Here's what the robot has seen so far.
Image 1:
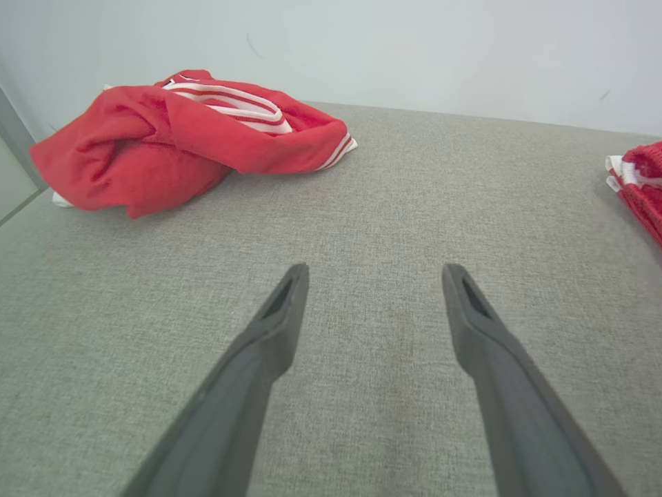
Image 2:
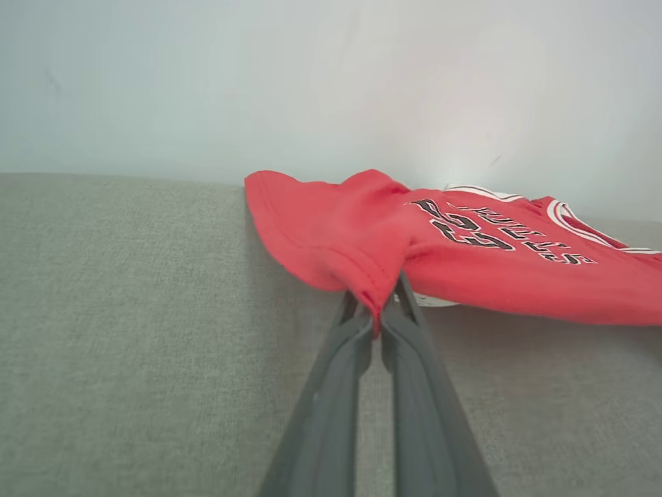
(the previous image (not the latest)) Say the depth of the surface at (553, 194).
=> about 234 millimeters
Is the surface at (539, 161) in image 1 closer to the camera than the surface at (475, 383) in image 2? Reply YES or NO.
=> NO
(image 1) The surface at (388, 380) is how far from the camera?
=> about 155 millimeters
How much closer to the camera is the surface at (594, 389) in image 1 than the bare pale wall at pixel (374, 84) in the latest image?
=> 249 millimeters
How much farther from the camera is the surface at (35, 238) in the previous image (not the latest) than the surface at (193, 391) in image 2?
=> 81 millimeters
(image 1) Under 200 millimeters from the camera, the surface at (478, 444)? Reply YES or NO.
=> YES
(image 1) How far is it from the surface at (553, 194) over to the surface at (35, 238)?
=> about 366 millimeters
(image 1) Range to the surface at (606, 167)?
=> about 241 millimeters
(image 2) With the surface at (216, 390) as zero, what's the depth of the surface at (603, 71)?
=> about 243 millimeters
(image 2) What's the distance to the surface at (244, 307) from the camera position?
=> about 199 millimeters
